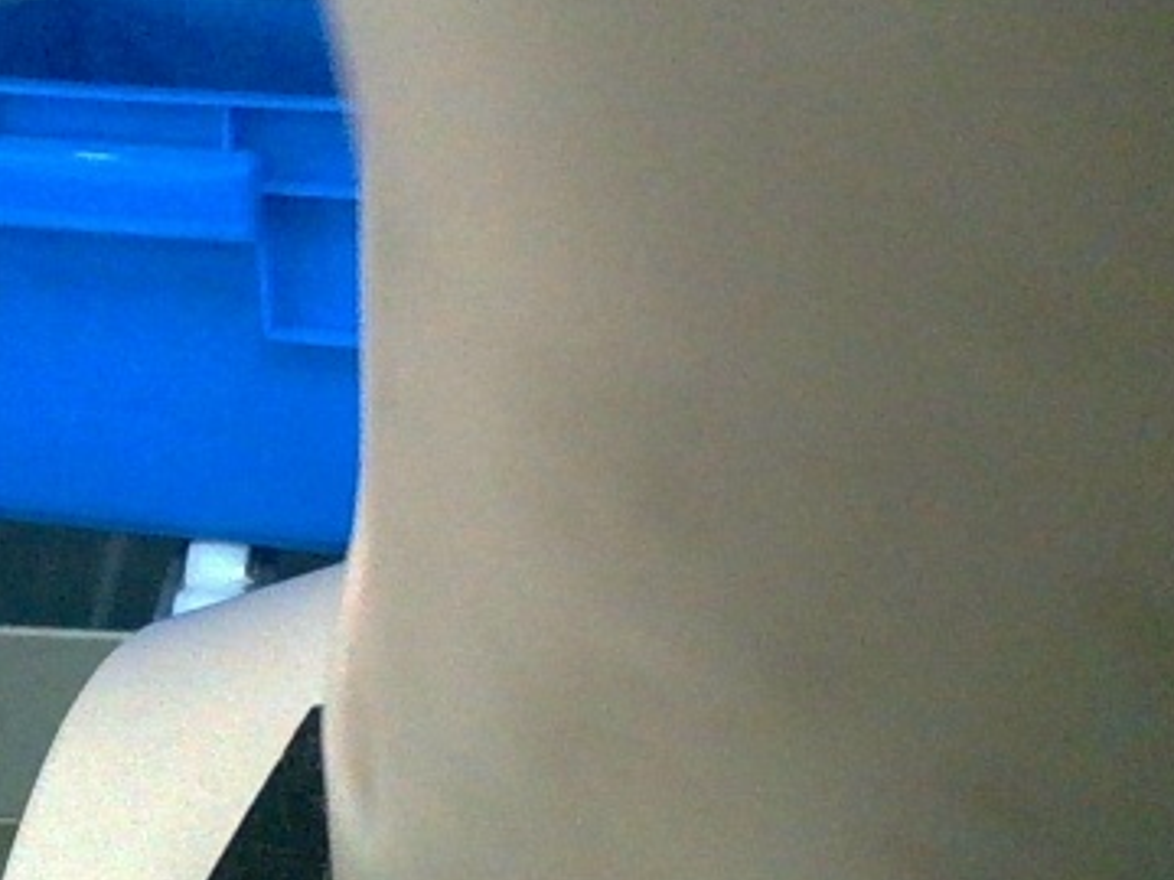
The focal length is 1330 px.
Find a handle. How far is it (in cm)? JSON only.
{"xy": [8, 184], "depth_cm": 40.3}
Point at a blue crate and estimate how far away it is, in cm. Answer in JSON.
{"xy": [37, 239], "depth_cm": 42.0}
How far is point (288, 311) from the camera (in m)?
0.405
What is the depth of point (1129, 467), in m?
0.044
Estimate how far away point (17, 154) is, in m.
0.400
